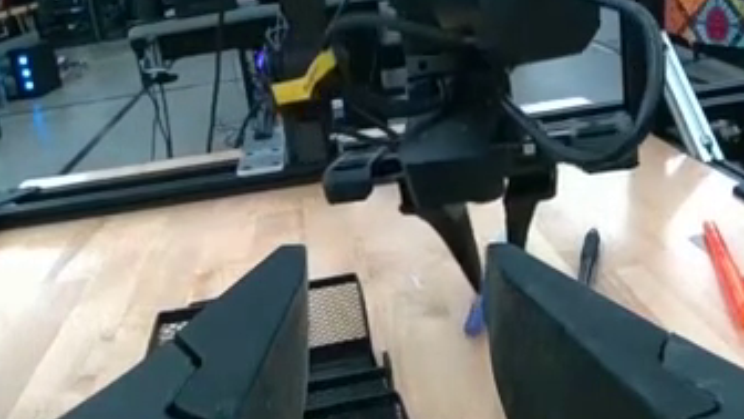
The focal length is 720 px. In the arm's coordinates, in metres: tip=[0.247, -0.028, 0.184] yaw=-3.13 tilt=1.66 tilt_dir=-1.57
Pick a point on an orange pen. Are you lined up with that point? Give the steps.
Orange pen: pixel (738, 287)
Spot straight below the gripper: below the picture
Offset right in the picture: about 0.217 m
Offset up in the picture: about 0.300 m
Picture right, in the arm's axes = (cos(yaw), sin(yaw)) = (cos(-3.13), sin(-3.13)) = (-1.000, -0.012)
Picture up, in the arm's axes = (-sin(yaw), cos(yaw)) = (0.012, -1.000)
Move = offset right * picture right + offset up * picture up = 0.217 * (-1.000, -0.012) + 0.300 * (0.012, -1.000) = (-0.213, -0.303) m
Goal = tip + move = (0.247, -0.028) + (-0.213, -0.303) = (0.034, -0.331) m
Length of the move = sqrt((-0.213)^2 + (-0.303)^2) = 0.370 m
Lined up (within 0.02 m)? 0.370 >= 0.02, so no
